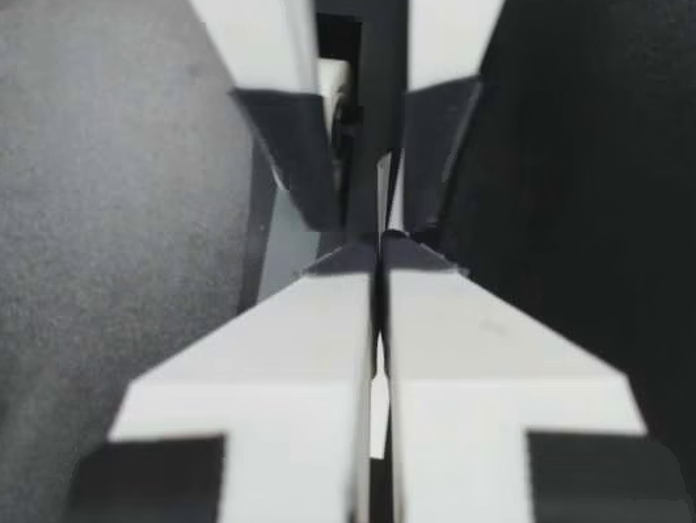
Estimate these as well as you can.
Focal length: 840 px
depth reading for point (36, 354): 0.394m.
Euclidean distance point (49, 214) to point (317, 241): 0.149m.
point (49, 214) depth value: 0.390m.
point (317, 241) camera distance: 0.313m.
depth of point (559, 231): 0.343m.
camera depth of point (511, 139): 0.345m.
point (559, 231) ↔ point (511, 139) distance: 0.043m.
